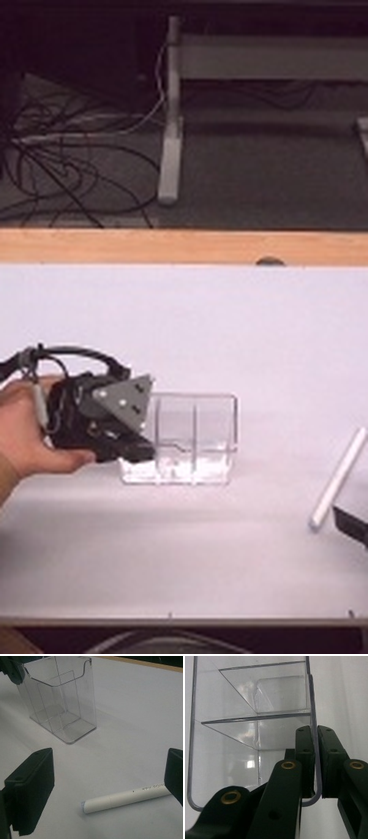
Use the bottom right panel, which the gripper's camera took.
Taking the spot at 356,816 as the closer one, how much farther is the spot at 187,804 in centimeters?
Roughly 13 cm farther from the camera.
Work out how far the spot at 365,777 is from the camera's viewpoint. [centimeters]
Maybe 6 cm.
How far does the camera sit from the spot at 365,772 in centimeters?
Its depth is about 7 cm.
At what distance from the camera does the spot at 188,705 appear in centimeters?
Looks like 22 cm.
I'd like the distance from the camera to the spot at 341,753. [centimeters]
8 cm, roughly.
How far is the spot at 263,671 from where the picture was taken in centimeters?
That's 20 cm.
